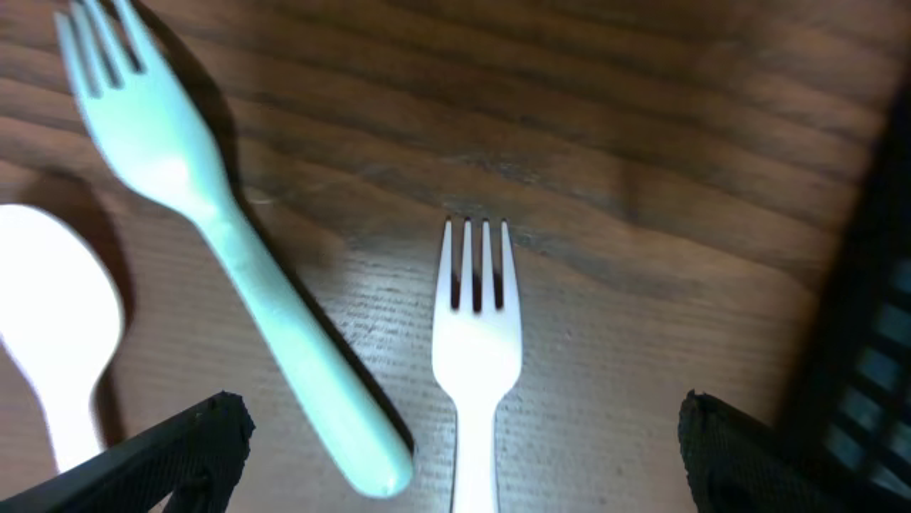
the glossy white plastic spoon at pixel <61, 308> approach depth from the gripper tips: 0.04 m
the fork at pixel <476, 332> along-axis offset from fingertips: 0.04 m
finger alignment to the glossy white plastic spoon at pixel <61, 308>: 0.11 m left, 0.00 m up
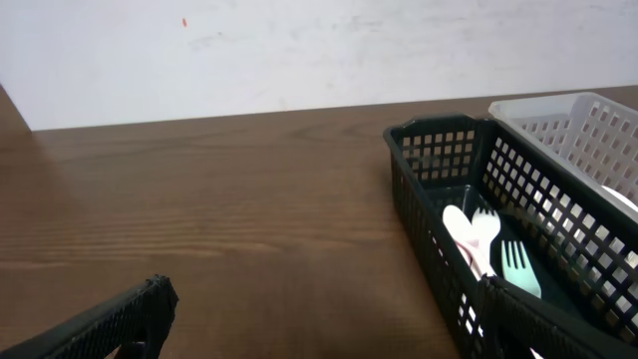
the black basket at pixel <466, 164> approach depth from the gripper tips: 0.27 m
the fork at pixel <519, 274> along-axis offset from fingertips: 0.14 m
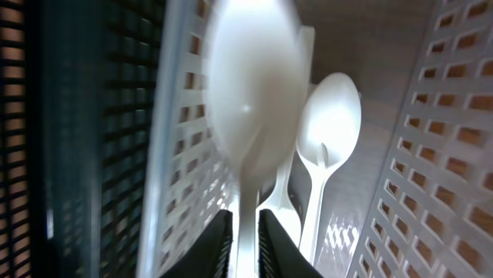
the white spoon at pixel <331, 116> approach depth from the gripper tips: 0.07 m
